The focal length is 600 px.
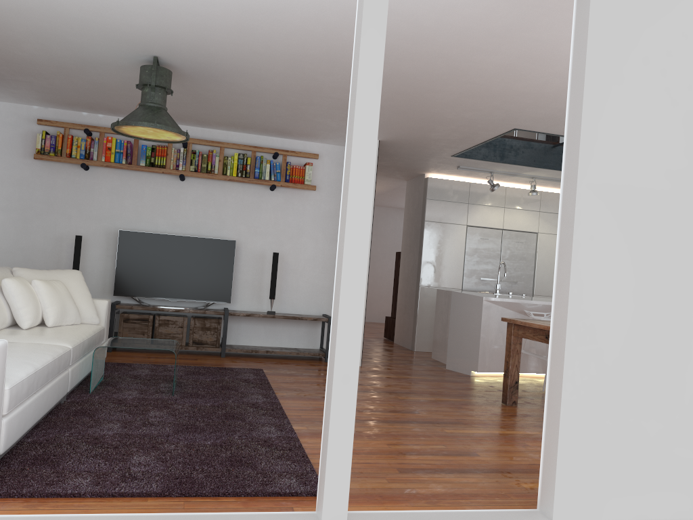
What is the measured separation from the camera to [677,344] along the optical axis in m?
2.31

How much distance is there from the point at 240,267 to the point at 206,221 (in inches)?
25.5

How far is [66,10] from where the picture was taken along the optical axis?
3.76 meters

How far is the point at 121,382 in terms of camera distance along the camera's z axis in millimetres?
4671

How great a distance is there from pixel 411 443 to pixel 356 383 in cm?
183

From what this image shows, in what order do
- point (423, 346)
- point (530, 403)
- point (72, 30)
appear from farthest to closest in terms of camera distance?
1. point (423, 346)
2. point (530, 403)
3. point (72, 30)

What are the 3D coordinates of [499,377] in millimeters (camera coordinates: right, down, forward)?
(1680, 1292, 6606)

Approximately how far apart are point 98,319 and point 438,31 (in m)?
3.57

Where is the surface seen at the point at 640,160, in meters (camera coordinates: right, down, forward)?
(1.11, -0.38, 2.27)

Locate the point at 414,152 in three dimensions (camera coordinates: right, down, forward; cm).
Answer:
(81, -128, 716)

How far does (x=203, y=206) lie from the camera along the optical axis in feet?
22.2

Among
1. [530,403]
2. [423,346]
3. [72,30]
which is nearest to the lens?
[72,30]

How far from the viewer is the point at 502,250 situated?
8664mm

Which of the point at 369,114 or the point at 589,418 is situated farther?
the point at 589,418

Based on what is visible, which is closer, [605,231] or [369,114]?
[369,114]

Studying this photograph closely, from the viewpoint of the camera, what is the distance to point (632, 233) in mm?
2266

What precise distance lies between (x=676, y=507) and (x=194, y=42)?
3.83 meters

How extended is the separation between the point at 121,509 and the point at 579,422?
5.92 ft

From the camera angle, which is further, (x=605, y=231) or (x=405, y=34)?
(x=405, y=34)

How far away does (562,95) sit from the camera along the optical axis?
462 cm

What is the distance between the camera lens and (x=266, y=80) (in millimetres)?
4845

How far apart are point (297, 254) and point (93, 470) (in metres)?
4.43

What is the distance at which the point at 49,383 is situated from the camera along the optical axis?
3.46 metres
